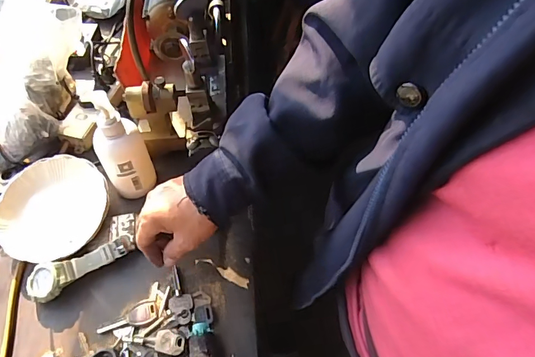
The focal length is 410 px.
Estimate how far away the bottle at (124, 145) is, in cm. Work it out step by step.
Endpoints: (93, 94), (144, 196)
Physical size ~ 14.9 cm
Size in the image = sqrt((144 - 93)**2 + (196 - 94)**2) = 114 px
Distance = focal length * physical size / size in the image = 410 * 14.9 / 114 = 53.6 cm
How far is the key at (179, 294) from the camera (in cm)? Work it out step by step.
Endpoints: (172, 267), (182, 313)
Physical size ~ 5.6 cm
Size in the image = sqrt((182 - 172)**2 + (313 - 267)**2) = 47 px
Distance = focal length * physical size / size in the image = 410 * 5.6 / 47 = 48.9 cm
